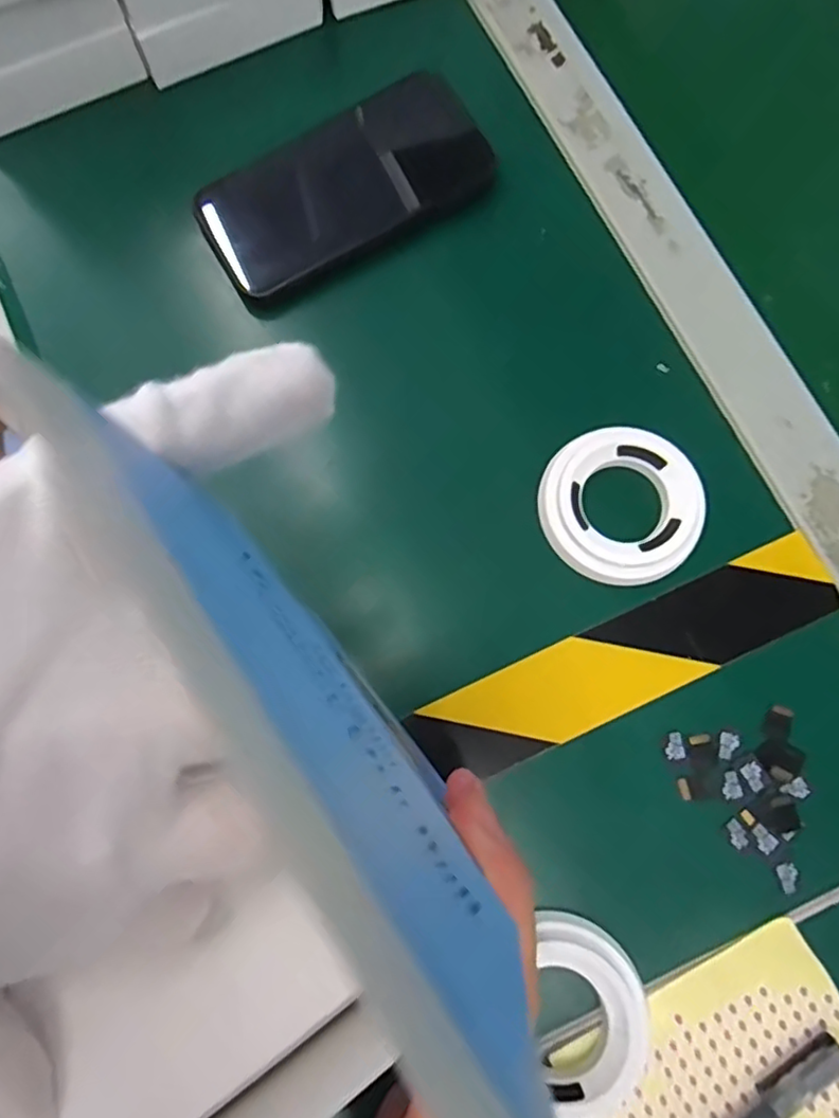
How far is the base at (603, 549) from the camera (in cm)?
29.1
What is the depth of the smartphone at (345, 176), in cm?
32.8
